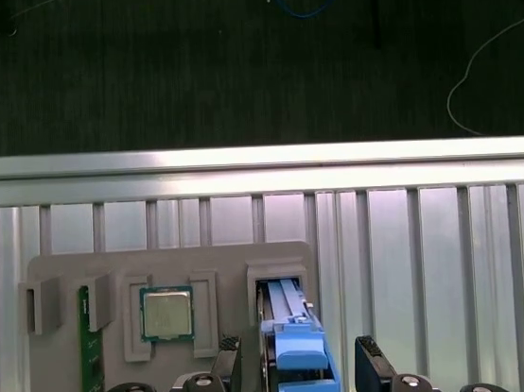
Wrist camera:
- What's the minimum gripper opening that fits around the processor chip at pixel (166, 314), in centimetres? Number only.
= 3.5
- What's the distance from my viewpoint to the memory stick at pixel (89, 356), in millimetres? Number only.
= 248
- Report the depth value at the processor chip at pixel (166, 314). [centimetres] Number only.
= 25.6
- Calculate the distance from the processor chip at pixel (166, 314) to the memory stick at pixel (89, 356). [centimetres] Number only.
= 5.7
